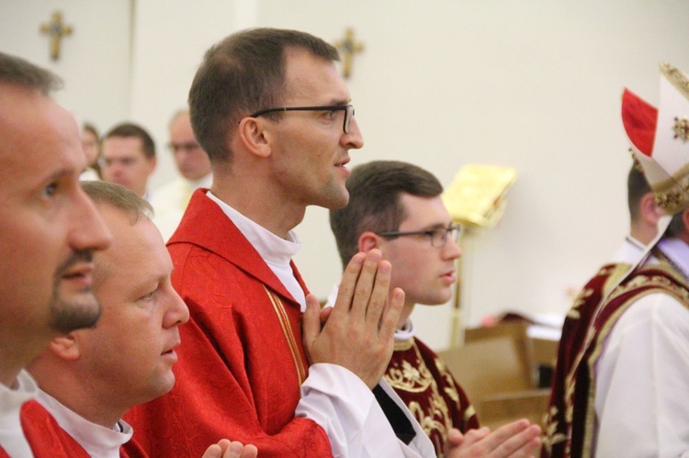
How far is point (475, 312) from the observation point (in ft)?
27.7

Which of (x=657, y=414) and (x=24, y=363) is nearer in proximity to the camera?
(x=24, y=363)

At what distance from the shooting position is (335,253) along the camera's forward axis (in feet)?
22.9

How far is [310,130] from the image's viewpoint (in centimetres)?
241

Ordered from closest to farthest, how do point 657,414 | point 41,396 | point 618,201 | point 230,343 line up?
point 41,396, point 230,343, point 657,414, point 618,201

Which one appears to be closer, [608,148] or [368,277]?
[368,277]

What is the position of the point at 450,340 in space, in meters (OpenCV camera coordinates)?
(0.96, 1.01, 8.12)

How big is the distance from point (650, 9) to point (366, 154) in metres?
2.77

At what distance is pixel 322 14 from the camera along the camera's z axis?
28.6ft

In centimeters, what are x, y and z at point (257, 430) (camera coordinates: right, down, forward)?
(-20, 47, 207)

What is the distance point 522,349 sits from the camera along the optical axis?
529 centimetres

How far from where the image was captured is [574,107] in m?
8.02

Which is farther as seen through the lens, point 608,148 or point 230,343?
point 608,148

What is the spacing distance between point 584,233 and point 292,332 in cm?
615

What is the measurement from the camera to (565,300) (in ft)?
26.6

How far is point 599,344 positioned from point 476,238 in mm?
5306

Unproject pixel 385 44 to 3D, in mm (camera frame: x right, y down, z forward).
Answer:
(396, -1787, 8688)

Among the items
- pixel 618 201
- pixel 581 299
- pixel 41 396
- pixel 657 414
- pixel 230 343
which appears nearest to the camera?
pixel 41 396

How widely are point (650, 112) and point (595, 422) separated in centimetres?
123

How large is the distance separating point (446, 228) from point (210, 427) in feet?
5.08

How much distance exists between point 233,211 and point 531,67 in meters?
6.32

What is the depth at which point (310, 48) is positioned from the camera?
250 cm

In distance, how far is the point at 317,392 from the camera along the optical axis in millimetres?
2234
